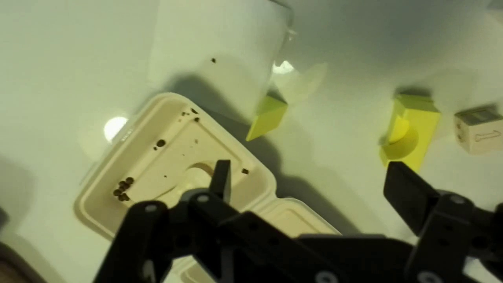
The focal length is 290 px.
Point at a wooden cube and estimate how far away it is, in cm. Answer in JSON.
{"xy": [481, 131], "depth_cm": 25.7}
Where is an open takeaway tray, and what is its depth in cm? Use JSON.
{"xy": [177, 136], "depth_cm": 34.2}
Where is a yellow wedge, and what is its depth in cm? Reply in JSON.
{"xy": [269, 118], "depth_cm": 28.3}
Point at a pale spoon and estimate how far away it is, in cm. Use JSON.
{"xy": [196, 179], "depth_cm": 35.0}
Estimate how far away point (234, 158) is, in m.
0.343
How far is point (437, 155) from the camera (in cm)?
30.5
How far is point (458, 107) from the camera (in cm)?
27.9
